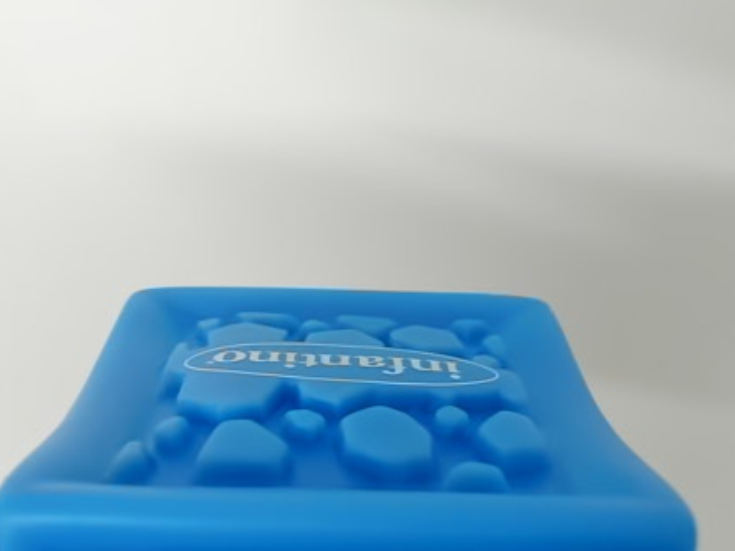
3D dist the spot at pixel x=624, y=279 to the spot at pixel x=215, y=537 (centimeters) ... 20
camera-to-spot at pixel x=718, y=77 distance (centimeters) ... 24
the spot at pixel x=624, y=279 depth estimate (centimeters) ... 25
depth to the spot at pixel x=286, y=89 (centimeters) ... 24
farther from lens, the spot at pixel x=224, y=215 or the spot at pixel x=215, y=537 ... spot at pixel x=224, y=215
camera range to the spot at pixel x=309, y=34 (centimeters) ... 23
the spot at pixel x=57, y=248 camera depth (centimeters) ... 25
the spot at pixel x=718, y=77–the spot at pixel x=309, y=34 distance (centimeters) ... 11
